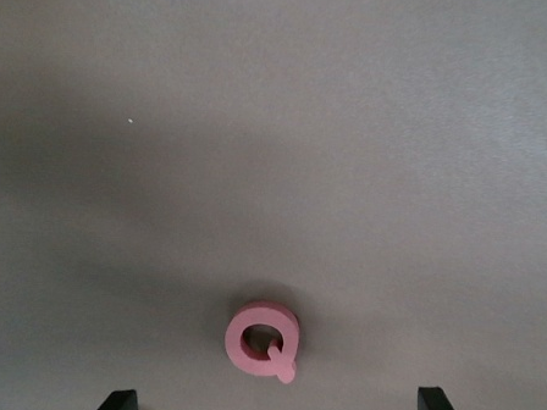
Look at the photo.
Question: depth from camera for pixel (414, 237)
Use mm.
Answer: Pixel (414, 237) sits about 198 mm away.

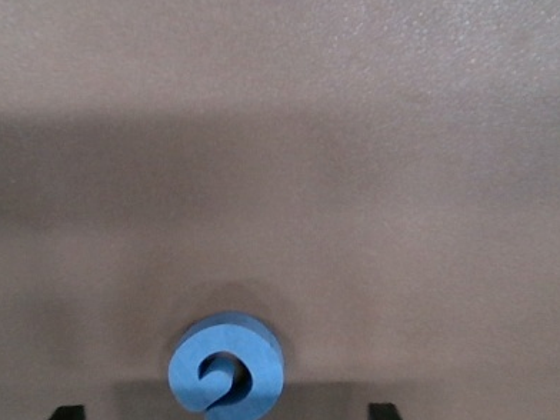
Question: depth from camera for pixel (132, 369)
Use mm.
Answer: Pixel (132, 369) sits about 157 mm away.

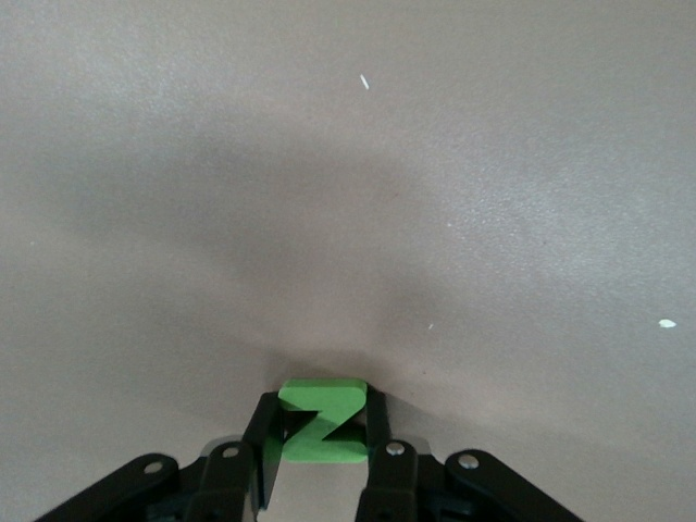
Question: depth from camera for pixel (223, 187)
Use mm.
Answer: Pixel (223, 187) sits about 146 mm away.

